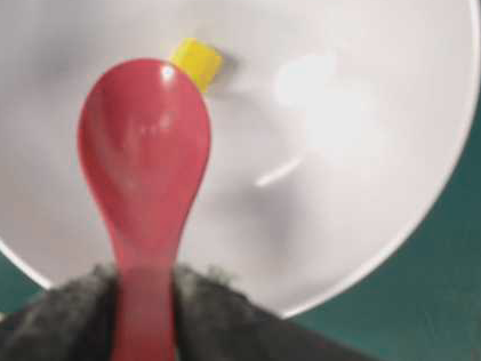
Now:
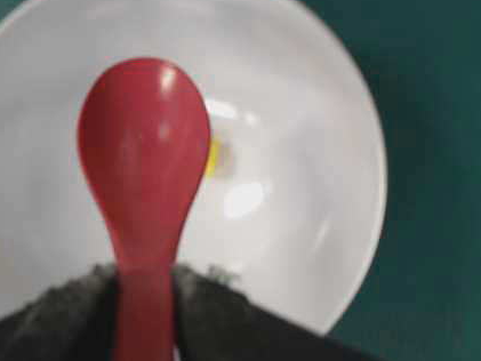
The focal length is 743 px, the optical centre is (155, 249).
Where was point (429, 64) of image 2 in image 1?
out of view
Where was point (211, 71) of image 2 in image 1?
out of view
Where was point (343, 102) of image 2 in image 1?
out of view
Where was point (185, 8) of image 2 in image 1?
out of view
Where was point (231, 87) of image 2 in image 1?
out of view
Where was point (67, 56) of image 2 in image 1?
out of view
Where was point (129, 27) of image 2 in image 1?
out of view
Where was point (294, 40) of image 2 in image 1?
out of view
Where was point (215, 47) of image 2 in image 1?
out of view
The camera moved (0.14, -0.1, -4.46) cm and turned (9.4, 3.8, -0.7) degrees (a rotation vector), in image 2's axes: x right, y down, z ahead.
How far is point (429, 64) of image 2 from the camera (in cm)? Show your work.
Same point in image 1: out of view, so can't triangulate
Depth: about 29.9 cm
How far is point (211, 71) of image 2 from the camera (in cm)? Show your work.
Same point in image 1: out of view, so can't triangulate
Depth: about 28.0 cm
